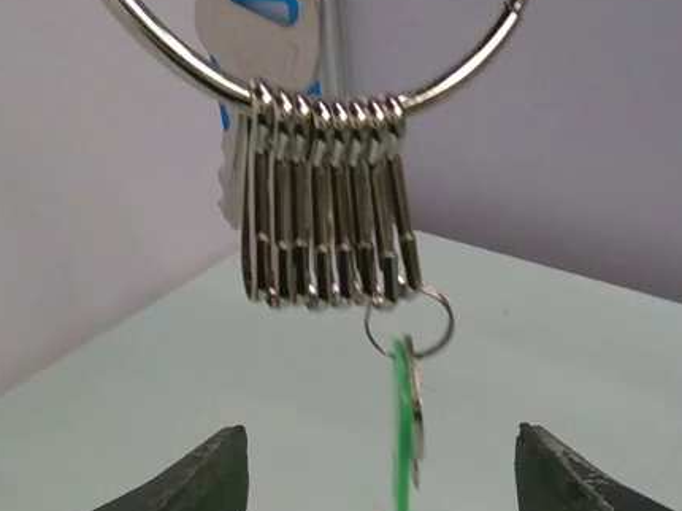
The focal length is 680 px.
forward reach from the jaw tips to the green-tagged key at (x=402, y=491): 16 cm
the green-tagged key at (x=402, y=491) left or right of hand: Right
